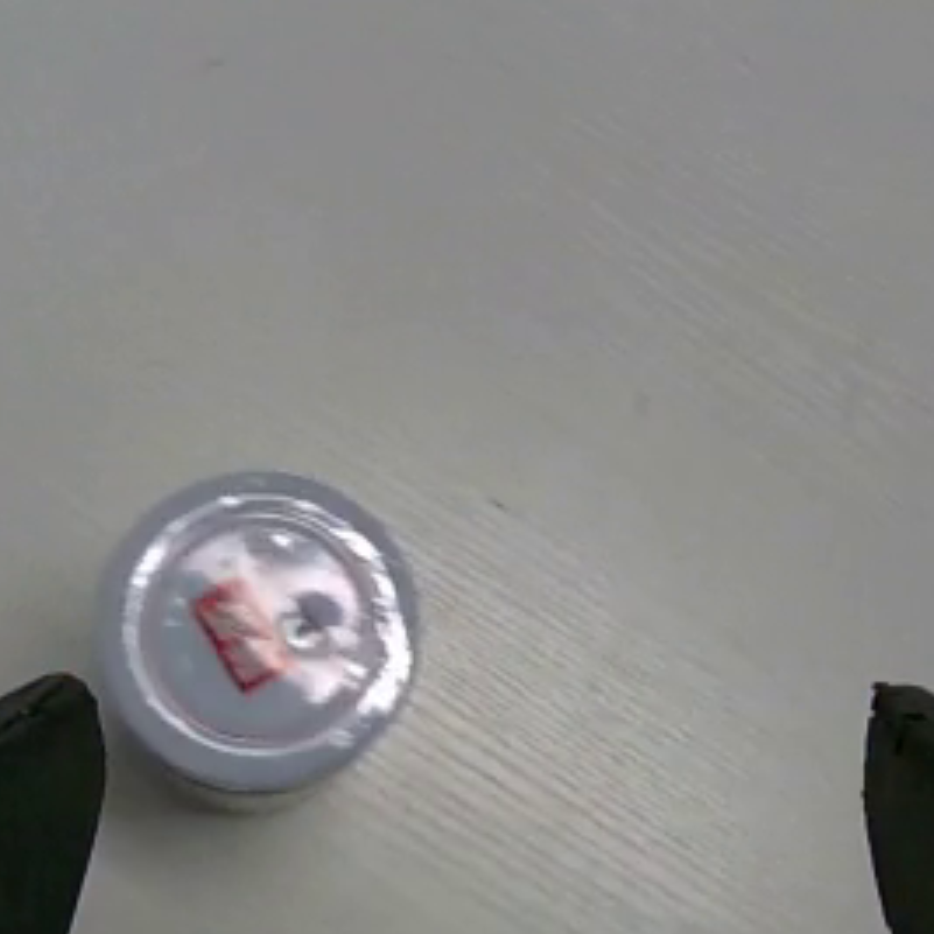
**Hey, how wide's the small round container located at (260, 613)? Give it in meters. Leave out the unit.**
0.060

